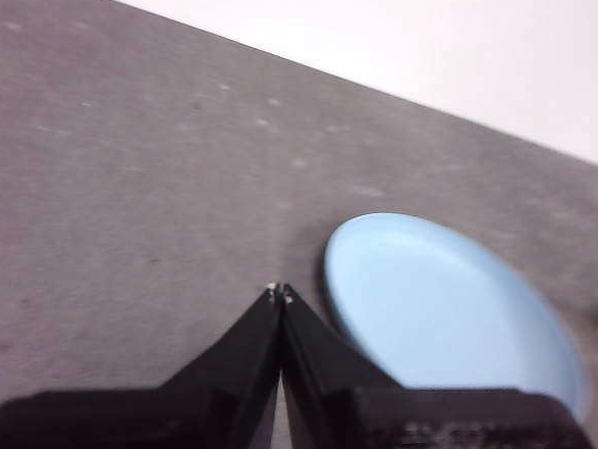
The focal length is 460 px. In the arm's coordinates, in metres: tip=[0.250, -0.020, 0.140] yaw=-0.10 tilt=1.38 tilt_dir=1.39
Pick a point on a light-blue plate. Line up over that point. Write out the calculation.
Light-blue plate: pixel (429, 303)
Going straight down, the gripper lands: below the picture
Gap right in the picture: about 0.173 m
Gap up in the picture: about 0.173 m
Picture right, in the arm's axes = (cos(yaw), sin(yaw)) = (cos(-0.10), sin(-0.10)) = (0.995, -0.100)
Picture up, in the arm's axes = (-sin(yaw), cos(yaw)) = (0.100, 0.995)
Move = gap right * picture right + gap up * picture up = 0.173 * (0.995, -0.100) + 0.173 * (0.100, 0.995) = (0.189, 0.155) m
Goal = tip + move = (0.250, -0.020) + (0.189, 0.155) = (0.439, 0.135) m
Distance to move = sqrt(0.189^2 + 0.155^2) = 0.244 m
Lined up to begin with (within 0.02 m)? 0.244 >= 0.02, so no
